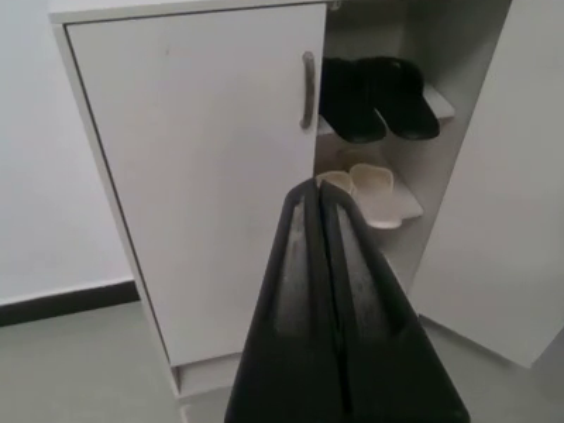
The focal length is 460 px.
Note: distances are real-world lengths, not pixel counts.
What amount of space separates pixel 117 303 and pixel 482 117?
2.834ft

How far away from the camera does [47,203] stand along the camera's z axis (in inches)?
33.32

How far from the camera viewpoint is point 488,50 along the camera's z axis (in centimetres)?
58.3

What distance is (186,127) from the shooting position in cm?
48.9

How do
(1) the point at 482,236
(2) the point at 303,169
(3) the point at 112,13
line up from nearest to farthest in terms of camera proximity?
1. (3) the point at 112,13
2. (2) the point at 303,169
3. (1) the point at 482,236

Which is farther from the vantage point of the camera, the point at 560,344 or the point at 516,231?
the point at 560,344

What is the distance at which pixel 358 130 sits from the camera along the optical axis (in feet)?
2.052

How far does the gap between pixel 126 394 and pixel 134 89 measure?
2.366 feet

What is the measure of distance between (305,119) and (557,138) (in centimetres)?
32.5

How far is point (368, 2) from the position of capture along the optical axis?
0.753 metres

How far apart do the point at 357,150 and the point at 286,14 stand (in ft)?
1.733

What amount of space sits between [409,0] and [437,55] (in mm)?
127

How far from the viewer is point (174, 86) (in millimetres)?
453

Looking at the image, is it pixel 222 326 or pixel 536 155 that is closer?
pixel 536 155

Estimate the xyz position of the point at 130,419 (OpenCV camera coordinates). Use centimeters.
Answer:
(-29.9, 41.1, 90.6)

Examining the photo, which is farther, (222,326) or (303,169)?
(222,326)

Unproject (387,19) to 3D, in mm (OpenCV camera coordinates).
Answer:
(178, -326, 784)

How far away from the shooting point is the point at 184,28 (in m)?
0.418

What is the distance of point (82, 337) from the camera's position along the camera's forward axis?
1.016 m

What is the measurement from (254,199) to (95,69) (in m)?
0.249

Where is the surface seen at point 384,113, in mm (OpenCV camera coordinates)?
(146, -140, 662)

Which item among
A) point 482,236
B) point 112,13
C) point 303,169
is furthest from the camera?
point 482,236

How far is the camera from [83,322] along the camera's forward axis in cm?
104.3
